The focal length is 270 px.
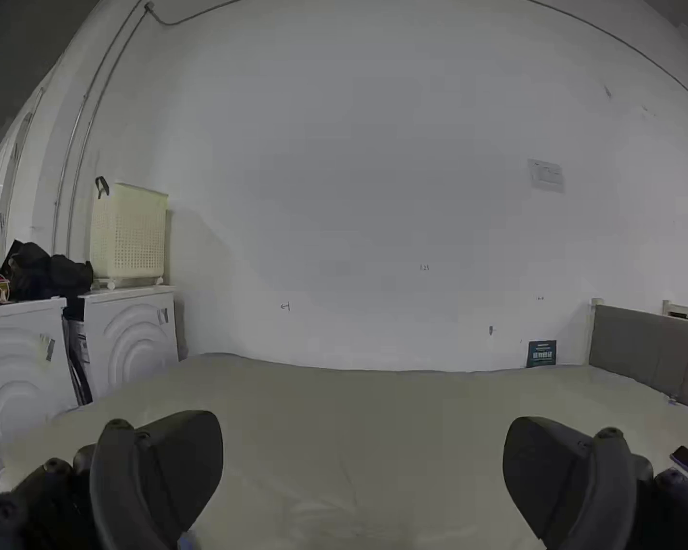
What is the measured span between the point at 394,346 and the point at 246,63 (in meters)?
1.840

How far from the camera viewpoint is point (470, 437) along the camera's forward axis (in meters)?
0.574

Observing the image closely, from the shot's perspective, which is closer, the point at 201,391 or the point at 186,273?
the point at 201,391

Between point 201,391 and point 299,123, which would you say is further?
point 299,123

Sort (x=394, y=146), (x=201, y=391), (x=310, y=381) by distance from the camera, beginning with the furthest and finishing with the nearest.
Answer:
1. (x=394, y=146)
2. (x=310, y=381)
3. (x=201, y=391)

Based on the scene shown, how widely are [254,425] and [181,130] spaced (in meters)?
1.677

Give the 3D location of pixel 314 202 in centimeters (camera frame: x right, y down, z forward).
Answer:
(-14.0, -33.8, 125.4)

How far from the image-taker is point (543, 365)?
3.498 ft

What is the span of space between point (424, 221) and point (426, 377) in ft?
2.263

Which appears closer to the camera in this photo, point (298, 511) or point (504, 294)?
point (298, 511)

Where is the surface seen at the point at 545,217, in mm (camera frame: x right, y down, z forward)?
(997, -307, 1104)

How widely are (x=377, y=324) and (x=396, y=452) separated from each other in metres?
0.702

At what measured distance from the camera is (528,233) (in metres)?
1.119

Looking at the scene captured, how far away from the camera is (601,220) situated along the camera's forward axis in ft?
3.436

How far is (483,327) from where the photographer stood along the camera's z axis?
1150 millimetres

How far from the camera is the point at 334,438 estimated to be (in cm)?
60.6

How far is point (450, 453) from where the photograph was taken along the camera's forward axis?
517mm

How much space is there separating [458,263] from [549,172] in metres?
0.739

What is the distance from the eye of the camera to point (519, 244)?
1126 mm

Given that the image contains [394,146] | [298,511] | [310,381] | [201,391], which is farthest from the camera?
[394,146]

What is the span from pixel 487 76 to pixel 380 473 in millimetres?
1826

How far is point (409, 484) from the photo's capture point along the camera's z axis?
0.425 meters

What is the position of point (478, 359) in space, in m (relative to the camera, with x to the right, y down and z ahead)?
(0.633, 0.398, 1.150)
